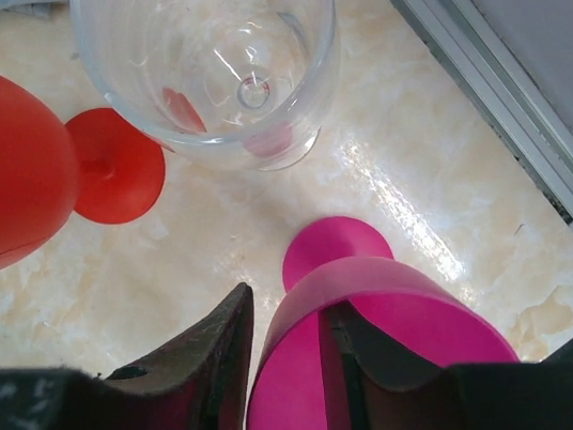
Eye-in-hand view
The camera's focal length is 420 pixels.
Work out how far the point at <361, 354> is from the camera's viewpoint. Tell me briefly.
Close to 0.082 meters.
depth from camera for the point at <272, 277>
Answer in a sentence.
That's 0.281 meters.
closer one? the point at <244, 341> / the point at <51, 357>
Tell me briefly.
Going with the point at <244, 341>.
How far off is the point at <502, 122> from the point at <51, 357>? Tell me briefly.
About 0.348 meters.
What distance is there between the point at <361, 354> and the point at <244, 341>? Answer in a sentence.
It's about 0.043 meters.
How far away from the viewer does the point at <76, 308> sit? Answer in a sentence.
It's about 0.288 meters away.
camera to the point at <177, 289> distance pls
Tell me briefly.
Maybe 0.284 meters.
